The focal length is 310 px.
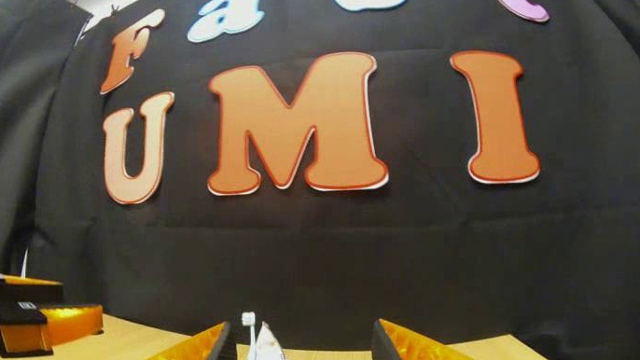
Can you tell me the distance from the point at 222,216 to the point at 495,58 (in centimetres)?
67.0

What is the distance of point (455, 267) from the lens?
1.544ft

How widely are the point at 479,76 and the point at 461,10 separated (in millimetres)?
209

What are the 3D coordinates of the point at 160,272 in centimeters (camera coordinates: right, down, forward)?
(-36.9, 24.0, 59.4)

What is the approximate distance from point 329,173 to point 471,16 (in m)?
0.518

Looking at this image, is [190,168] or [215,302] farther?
[190,168]

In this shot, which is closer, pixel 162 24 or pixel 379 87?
pixel 379 87

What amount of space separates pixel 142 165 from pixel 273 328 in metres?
0.538

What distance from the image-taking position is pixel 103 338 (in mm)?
438

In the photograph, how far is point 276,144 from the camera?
566mm

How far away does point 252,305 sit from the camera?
542mm

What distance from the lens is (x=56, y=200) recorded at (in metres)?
0.676

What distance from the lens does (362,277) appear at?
50.6cm

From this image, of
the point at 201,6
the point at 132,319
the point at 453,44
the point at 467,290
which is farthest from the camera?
the point at 201,6

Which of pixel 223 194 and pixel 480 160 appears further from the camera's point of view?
pixel 223 194

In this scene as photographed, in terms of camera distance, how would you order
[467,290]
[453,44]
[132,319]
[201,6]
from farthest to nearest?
[201,6] > [132,319] > [453,44] > [467,290]

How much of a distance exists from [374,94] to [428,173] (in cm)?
18.9

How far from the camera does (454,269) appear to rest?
0.471 meters

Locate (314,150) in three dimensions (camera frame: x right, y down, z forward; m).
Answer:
(-0.009, -0.061, 0.545)

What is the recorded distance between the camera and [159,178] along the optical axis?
633mm

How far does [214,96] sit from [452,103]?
0.496 metres

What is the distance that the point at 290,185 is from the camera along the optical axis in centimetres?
55.2

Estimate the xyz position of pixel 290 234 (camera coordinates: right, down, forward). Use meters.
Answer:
(-0.054, 0.114, 0.543)
